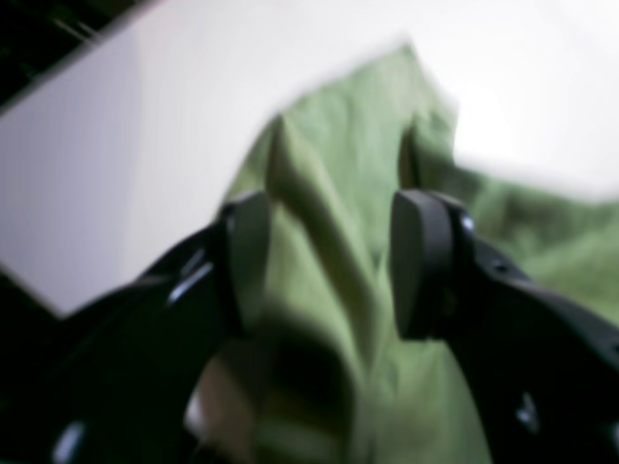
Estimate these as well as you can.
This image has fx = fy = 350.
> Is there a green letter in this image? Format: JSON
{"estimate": false}
